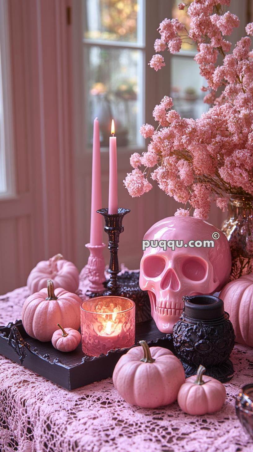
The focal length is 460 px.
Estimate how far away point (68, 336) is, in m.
0.902
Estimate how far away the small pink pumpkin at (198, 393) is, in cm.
71.0
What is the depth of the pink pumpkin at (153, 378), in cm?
72.3
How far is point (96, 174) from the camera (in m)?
1.124
